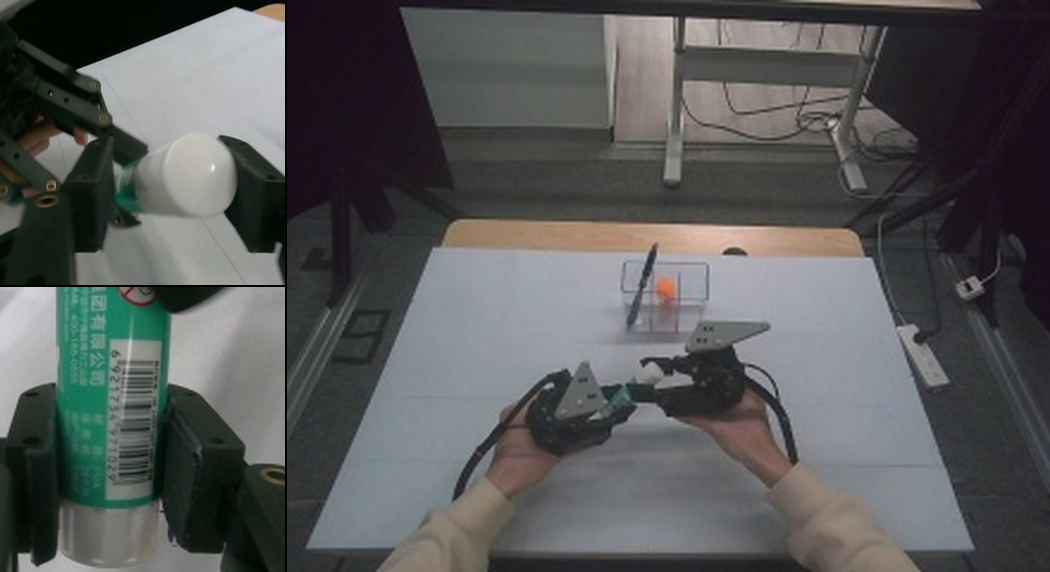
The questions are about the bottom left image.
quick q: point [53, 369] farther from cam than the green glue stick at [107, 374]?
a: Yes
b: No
a

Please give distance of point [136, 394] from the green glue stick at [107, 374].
0.3 in

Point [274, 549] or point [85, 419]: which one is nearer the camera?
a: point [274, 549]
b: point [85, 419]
a

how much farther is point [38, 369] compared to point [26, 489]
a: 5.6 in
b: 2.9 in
a

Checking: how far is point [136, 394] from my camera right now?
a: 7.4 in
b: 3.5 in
b

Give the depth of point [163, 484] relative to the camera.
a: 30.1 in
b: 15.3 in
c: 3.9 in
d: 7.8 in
c

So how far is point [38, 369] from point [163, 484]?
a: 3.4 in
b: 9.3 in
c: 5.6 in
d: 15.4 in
c

